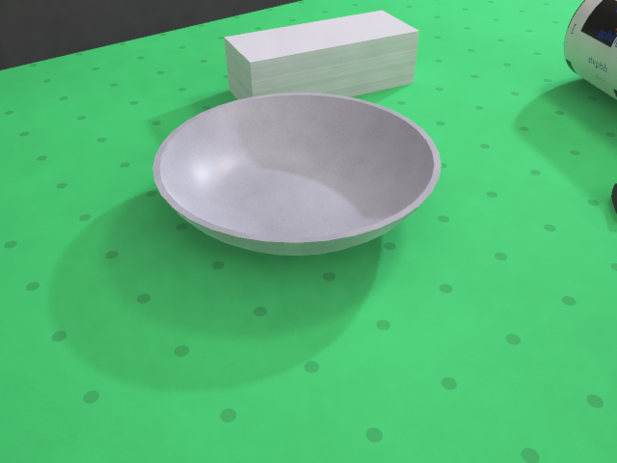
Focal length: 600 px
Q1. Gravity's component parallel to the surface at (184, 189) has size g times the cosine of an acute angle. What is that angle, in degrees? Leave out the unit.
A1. 45

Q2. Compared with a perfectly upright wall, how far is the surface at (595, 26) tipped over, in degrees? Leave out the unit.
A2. 21

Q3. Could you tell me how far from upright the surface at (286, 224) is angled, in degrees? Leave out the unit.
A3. 90

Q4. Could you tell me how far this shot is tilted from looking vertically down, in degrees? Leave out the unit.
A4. 52

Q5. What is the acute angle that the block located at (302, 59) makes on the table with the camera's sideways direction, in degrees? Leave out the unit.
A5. 26

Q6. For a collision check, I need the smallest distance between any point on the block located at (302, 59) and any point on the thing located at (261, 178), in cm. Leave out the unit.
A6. 3.1

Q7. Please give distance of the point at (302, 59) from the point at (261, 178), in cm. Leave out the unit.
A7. 9.5

